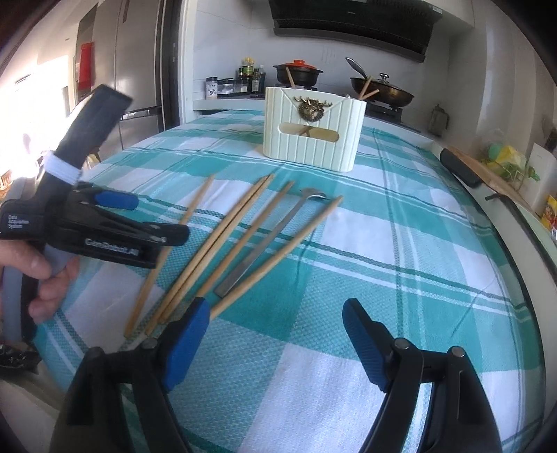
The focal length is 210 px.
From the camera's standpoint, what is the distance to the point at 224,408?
0.09 m

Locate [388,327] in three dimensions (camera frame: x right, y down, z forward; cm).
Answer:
(8.3, 6.3, 13.2)

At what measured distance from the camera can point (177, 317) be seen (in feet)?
0.42

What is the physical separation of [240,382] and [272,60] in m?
1.52

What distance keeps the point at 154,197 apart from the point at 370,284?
10.52 inches

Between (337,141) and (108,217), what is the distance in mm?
312

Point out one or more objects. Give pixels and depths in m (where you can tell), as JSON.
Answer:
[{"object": "cutting board", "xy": [479, 170]}, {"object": "chopsticks", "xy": [237, 248], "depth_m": 0.182}, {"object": "fridge", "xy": [139, 70]}, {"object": "holder", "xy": [313, 132], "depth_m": 0.302}]

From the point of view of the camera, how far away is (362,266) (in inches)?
6.99

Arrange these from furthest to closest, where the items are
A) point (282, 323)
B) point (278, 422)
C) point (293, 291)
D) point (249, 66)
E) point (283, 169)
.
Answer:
1. point (249, 66)
2. point (283, 169)
3. point (293, 291)
4. point (282, 323)
5. point (278, 422)

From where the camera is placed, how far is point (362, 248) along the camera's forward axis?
0.640 ft

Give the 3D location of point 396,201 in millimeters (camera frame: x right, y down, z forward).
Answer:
(178, -58, 275)

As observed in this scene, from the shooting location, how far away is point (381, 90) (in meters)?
0.66

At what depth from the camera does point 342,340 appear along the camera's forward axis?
0.13 m

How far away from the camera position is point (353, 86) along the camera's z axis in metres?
0.78

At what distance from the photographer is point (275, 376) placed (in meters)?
0.11

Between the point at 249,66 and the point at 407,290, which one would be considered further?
the point at 249,66

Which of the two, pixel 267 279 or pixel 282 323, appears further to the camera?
pixel 267 279

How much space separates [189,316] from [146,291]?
7.7cm
